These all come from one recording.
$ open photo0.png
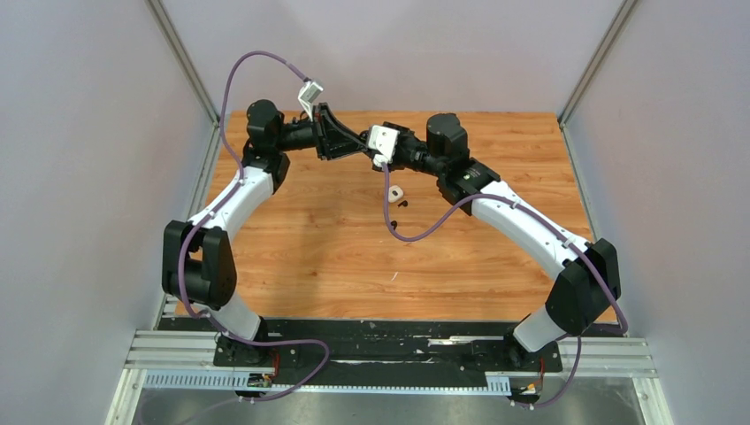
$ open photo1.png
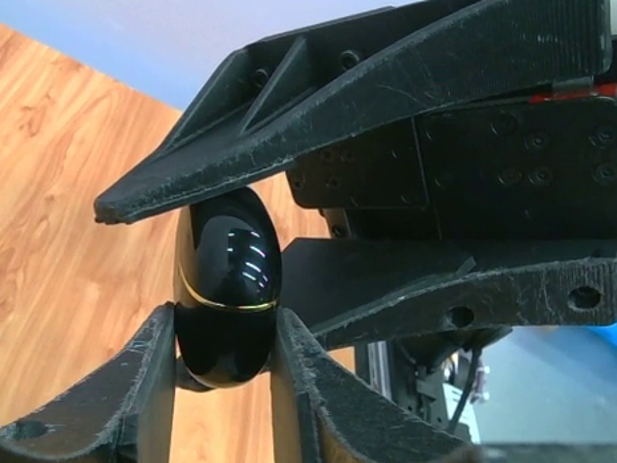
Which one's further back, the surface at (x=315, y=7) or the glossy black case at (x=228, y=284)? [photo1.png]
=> Looks like the surface at (x=315, y=7).
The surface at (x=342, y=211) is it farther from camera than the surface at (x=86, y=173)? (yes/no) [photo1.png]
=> No.
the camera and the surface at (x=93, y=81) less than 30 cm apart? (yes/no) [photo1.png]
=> No.
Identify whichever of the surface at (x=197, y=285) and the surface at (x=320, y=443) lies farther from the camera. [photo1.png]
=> That would be the surface at (x=197, y=285).
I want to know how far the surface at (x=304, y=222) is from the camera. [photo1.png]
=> I'd say 77.4 cm.
